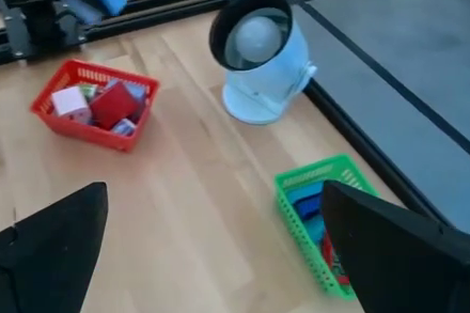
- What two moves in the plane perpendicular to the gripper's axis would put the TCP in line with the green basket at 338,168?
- The sideways and vertical offset from the gripper's axis to the green basket at 338,168 is 19.1 cm to the right and 14.3 cm down.
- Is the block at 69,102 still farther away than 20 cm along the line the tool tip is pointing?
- Yes.
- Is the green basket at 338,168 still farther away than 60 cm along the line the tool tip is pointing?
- No.
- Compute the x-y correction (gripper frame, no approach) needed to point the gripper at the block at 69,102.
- The sideways and vertical offset from the gripper's axis to the block at 69,102 is 17.1 cm to the left and 6.6 cm down.
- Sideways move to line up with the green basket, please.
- The horizontal offset in the image from the tool tip to the green basket is 19.1 cm to the right.
